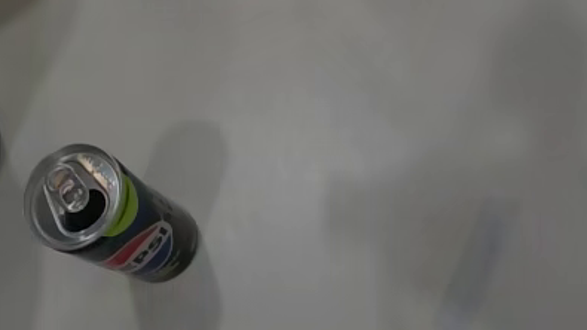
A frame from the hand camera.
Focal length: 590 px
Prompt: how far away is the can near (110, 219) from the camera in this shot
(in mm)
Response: 268 millimeters

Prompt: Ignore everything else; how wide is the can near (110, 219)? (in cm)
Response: 4.7 centimeters

